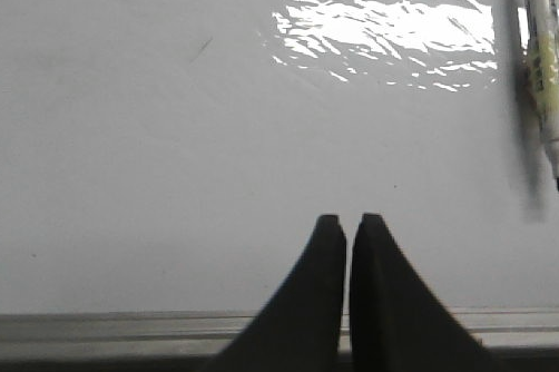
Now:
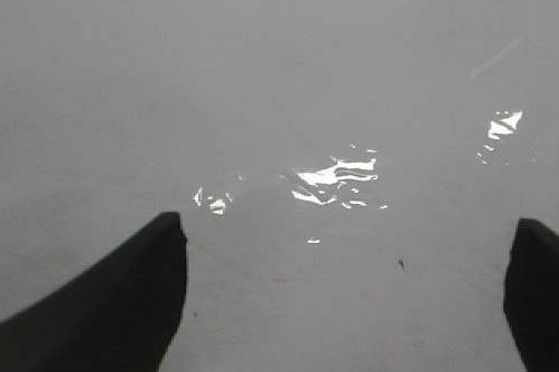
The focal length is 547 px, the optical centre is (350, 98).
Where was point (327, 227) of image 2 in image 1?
[486, 70]
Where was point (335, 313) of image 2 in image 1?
[484, 129]
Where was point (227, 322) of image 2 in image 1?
[406, 108]
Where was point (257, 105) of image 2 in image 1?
out of view
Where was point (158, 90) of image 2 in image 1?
out of view
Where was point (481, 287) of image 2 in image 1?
out of view
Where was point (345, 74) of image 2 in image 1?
out of view
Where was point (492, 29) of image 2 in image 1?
out of view
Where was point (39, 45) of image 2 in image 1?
out of view
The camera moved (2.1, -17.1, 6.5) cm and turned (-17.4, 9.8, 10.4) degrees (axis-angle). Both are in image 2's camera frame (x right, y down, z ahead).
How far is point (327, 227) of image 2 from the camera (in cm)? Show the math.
Same point in image 1: (486, 70)
Lens distortion: small
Corrected for the turn = (486, 70) rotated by (17.4, -9.8, -10.4) degrees = (372, -118)
Disparity in y = -118 - 227 = -345 px
Pixels from centre = -118 - 98 = -216 px
Depth = (focal length · move down - pixels from centre · move ahead) / disparity = (547 · (-17.1) - (-216) · 6.5) / (-345) = (-9353.7 - (-1404)) / (-345) = -7949.7 / (-345) = 23.0 cm
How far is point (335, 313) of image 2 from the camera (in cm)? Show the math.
Same point in image 1: (484, 129)
Lens distortion: small
Corrected for the turn = (484, 129) rotated by (17.4, -9.8, -10.4) degrees = (379, -55)
Disparity in y = -55 - 313 = -368 px
Pixels from centre = -55 - 98 = -153 px
Depth = (focal length · move down - pixels from centre · move ahead) / disparity = (547 · (-17.1) - (-153) · 6.5) / (-368) = (-9353.7 - (-994.5)) / (-368) = -8359.2 / (-368) = 22.7 cm
